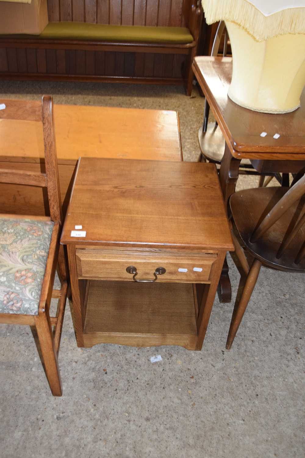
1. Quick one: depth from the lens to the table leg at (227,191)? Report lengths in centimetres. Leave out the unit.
214
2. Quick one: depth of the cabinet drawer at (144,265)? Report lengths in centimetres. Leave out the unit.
181
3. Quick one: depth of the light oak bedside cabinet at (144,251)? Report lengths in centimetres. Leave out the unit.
178
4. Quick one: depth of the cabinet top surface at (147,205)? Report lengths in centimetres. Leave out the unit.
187
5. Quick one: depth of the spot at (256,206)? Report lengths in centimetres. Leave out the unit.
203
